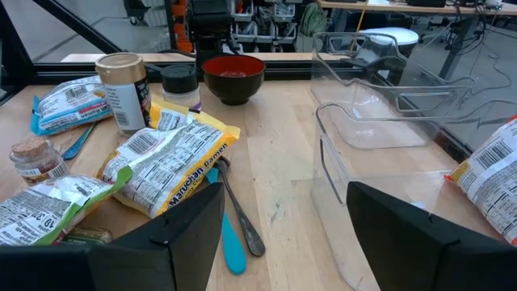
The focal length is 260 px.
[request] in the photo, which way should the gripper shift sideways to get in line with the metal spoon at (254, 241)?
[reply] left
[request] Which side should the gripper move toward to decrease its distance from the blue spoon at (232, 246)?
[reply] left
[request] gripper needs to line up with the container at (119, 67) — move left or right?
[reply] left
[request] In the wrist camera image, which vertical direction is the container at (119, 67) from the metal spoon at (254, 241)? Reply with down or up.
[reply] up
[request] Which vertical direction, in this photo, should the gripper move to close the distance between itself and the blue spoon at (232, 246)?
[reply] down
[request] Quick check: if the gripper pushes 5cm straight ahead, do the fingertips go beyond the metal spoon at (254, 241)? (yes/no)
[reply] No.
